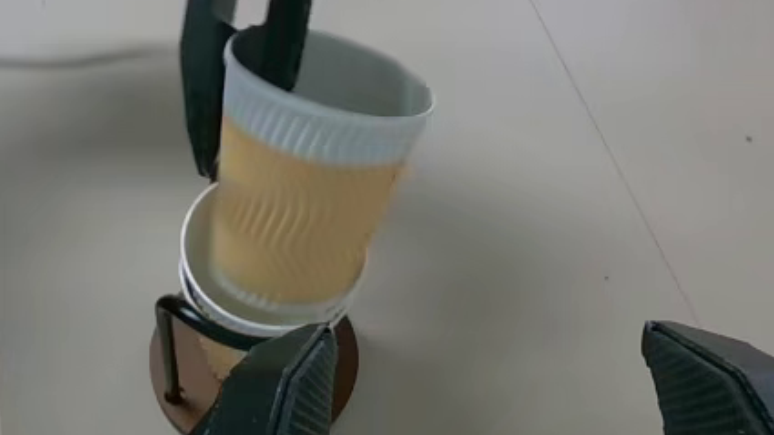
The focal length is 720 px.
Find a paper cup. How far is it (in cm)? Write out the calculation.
Position in the image: (314, 153)
Edges: (220, 167), (396, 182)
Apparent size = √((396 - 220)² + (182 - 167)²) = 177 px
Actual size ≈ 5.9 cm
Distance from the camera = focal length × actual size / apparent size = 720 × 5.9 / 177 = 24.0 cm
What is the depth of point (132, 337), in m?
0.36
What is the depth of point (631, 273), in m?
0.46
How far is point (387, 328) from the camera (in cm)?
39.5
